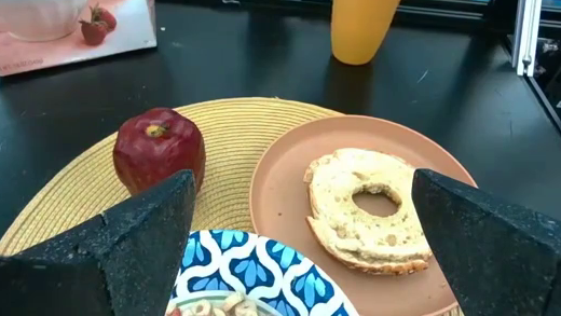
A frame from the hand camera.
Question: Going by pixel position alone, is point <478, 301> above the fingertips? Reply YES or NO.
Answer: NO.

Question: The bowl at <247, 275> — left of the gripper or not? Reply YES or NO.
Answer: YES.

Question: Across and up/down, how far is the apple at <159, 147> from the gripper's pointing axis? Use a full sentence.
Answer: In the tool frame, pointing the fingers straight at the apple at <159, 147> calls for a shift of 87 millimetres left and 39 millimetres down.

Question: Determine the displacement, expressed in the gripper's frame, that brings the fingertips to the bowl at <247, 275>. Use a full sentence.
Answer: The fingertips will meet the bowl at <247, 275> after a gripper-frame move of 27 millimetres left, 112 millimetres down and 80 millimetres forward.

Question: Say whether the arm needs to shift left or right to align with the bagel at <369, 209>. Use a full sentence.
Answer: Horizontally, the bagel at <369, 209> is offset from the gripper to the right.

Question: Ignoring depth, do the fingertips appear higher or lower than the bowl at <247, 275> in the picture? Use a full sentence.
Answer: In the picture, the fingertips appear higher than the bowl at <247, 275>.

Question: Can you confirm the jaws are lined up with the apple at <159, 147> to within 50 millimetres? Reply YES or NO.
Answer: NO.

